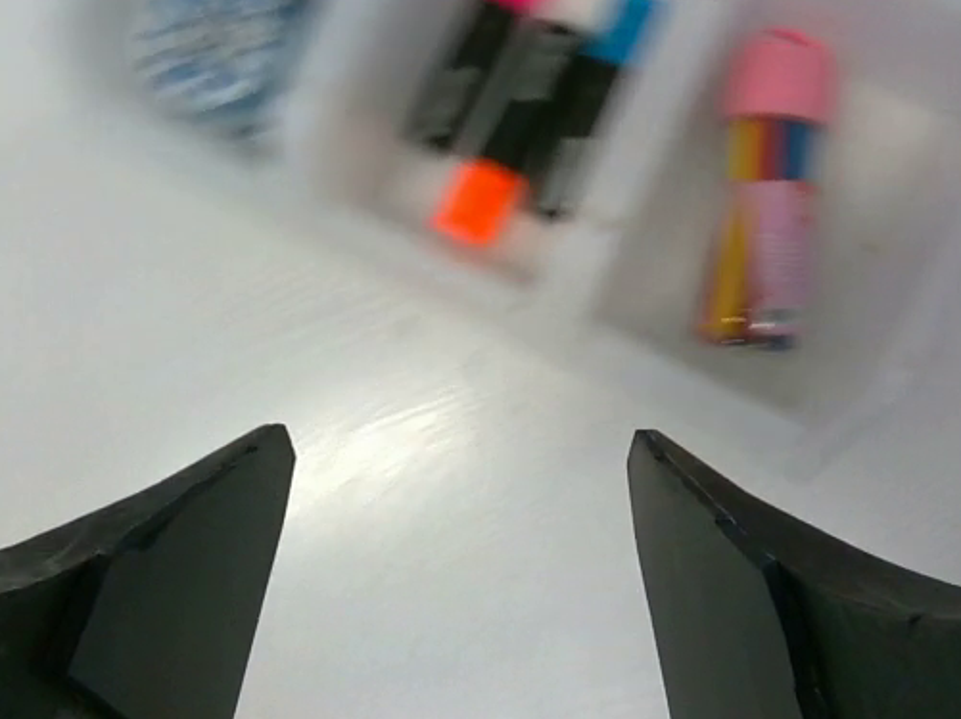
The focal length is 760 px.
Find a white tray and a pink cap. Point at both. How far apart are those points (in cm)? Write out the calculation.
White tray: pixel (956, 66), depth ≈ 27.6 cm
Pink cap: pixel (781, 77), depth ≈ 29.2 cm
Difference in the image plane ≈ 5.9 cm
Depth difference = 29.2 - 27.6 = 1.6 cm
Total distance = √(difference in the image plane² + depth difference²) = √(5.9² + 1.6²) = 6.1 cm
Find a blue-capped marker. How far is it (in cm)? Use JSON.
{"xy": [555, 158], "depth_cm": 33.6}
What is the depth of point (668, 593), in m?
0.120
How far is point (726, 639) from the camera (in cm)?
9.1
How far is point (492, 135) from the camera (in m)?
0.339
